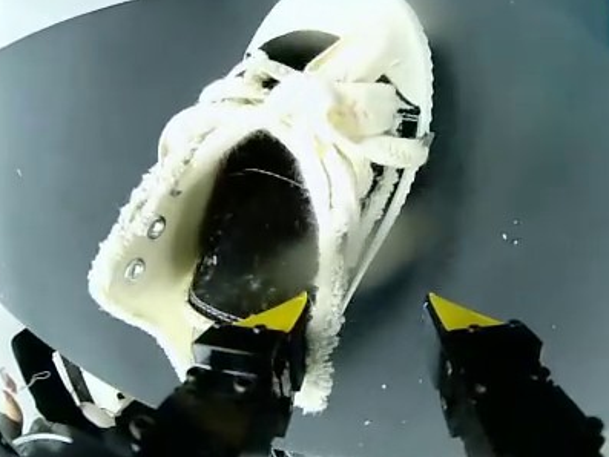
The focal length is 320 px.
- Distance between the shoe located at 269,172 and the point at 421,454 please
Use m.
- 0.268 meters.
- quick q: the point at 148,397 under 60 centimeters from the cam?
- Yes.
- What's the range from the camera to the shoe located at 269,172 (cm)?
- 12.7 centimeters.
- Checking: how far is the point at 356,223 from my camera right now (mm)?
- 102 millimeters.
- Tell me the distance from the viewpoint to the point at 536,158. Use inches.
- 6.0 inches.
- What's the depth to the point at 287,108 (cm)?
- 8.4 centimeters.
